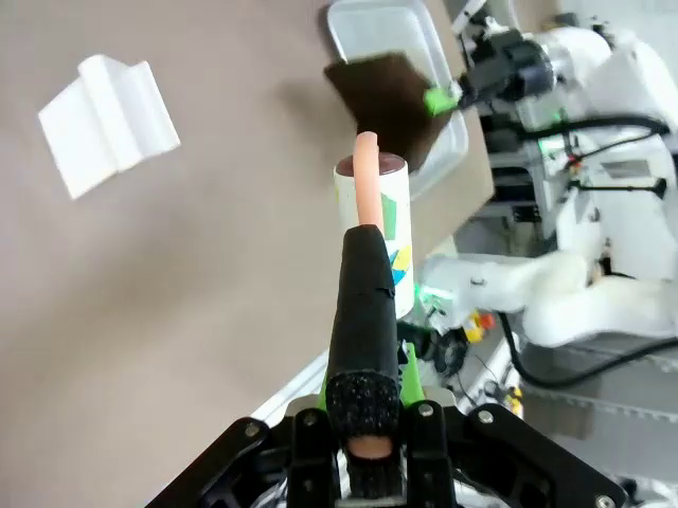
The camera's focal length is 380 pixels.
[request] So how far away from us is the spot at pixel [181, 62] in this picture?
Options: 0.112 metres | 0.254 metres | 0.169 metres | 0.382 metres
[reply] 0.382 metres
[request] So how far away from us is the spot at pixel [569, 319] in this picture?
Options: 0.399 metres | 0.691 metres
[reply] 0.691 metres
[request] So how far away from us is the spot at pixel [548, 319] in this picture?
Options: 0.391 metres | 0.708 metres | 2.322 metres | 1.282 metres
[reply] 0.708 metres
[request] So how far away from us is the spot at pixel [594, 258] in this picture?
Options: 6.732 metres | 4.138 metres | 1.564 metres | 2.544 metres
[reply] 2.544 metres
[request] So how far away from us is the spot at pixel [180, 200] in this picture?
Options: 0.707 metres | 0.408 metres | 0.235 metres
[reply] 0.408 metres
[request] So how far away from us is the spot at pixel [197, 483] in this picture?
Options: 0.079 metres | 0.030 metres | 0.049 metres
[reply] 0.079 metres
